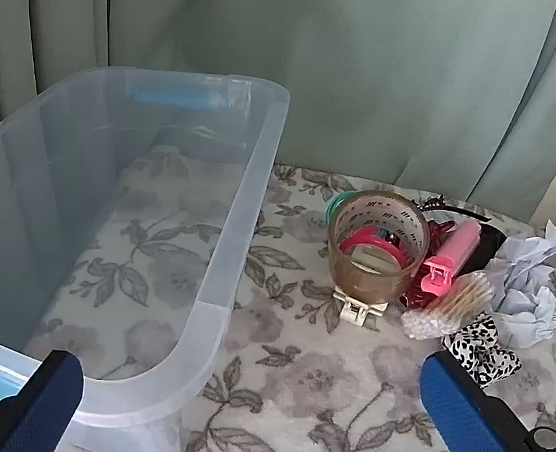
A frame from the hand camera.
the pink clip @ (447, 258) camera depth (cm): 34.0
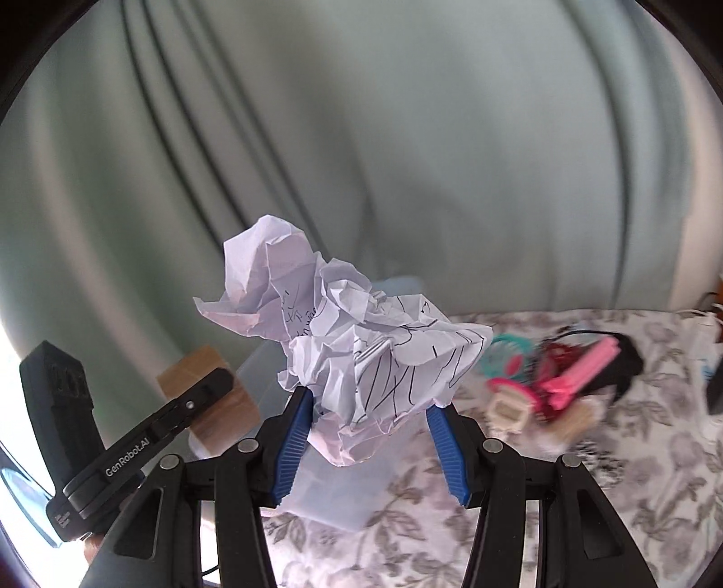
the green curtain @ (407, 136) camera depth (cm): 28.6
